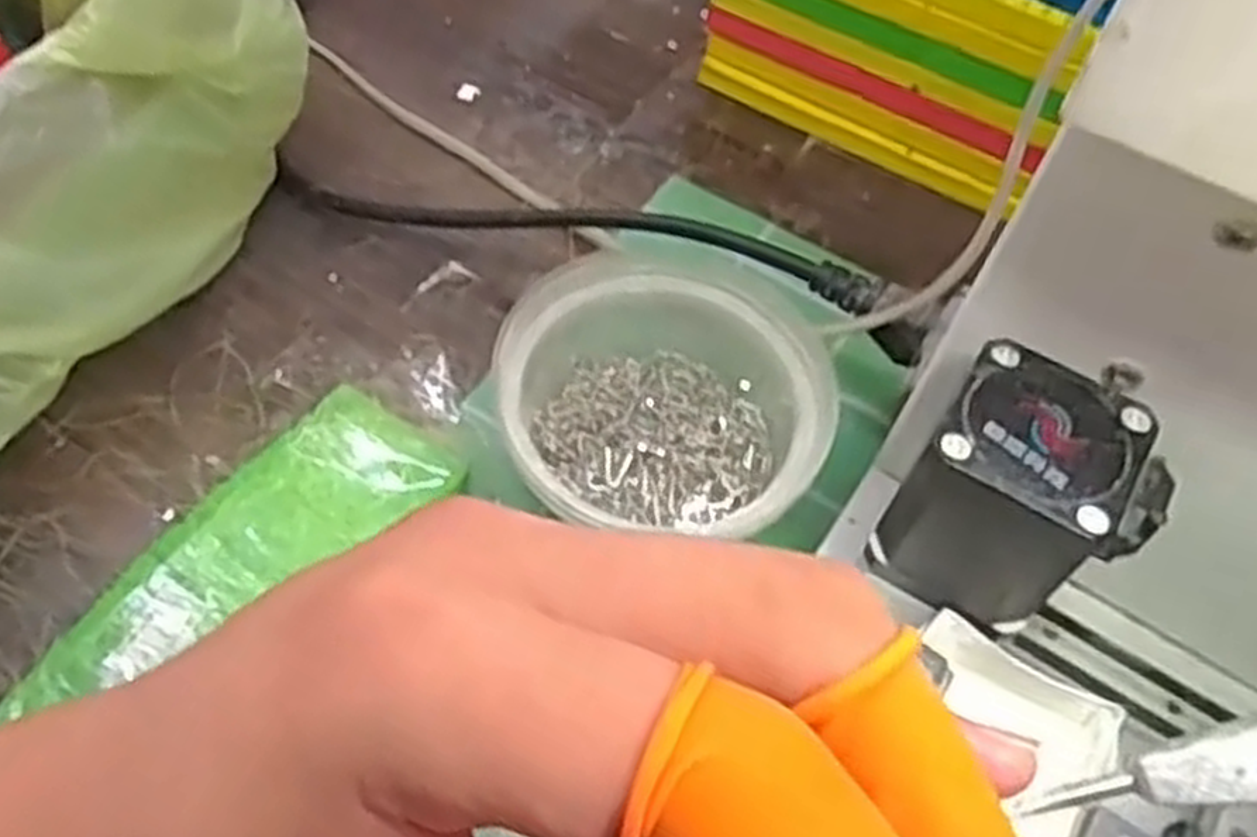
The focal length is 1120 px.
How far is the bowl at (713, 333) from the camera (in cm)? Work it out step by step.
Edges: (495, 392), (838, 392)
Actual size: about 10.8 cm
Size in pixels = 838 - 495 = 343 px
Distance from the camera = focal length * actual size / size in pixels = 1120 * 10.8 / 343 = 35.3 cm
